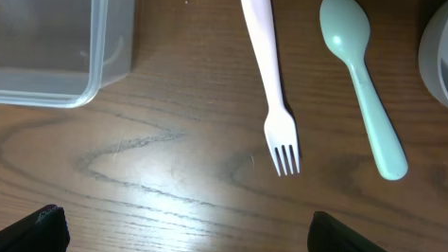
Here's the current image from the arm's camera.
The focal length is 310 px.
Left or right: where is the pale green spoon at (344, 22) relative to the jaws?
right
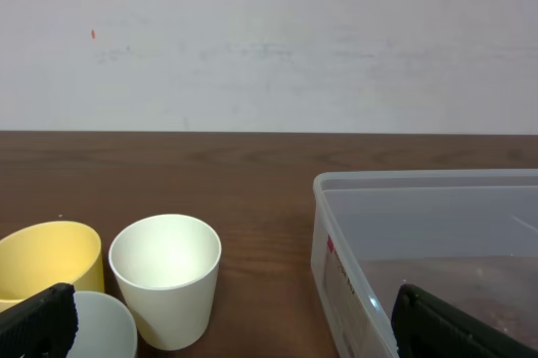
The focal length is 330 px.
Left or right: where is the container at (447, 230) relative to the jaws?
right
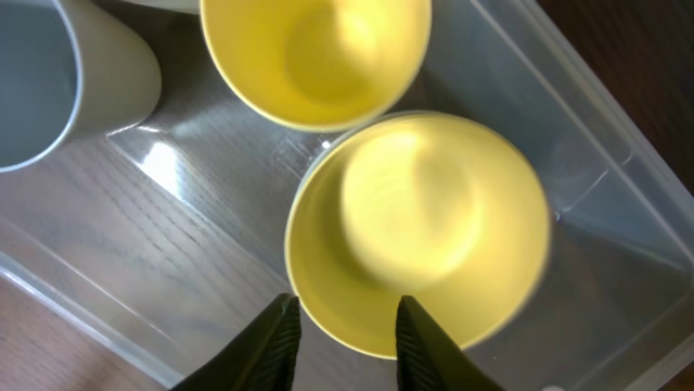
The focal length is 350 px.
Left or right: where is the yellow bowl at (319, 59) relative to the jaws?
left
